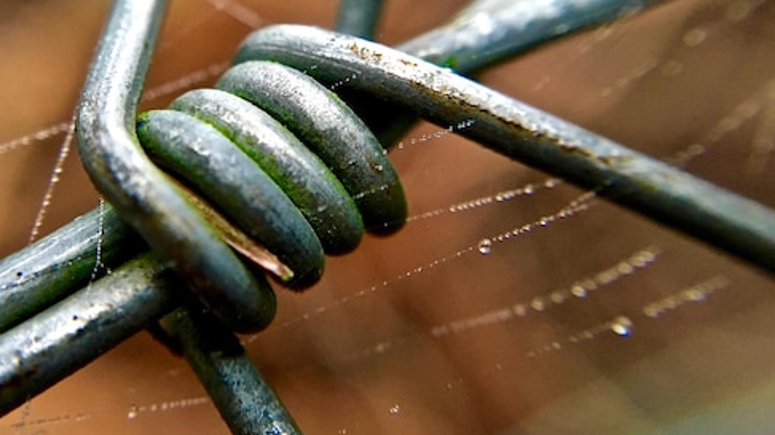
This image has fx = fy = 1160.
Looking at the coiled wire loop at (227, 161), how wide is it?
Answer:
14 millimetres.
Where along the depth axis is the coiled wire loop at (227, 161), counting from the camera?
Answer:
49 millimetres.
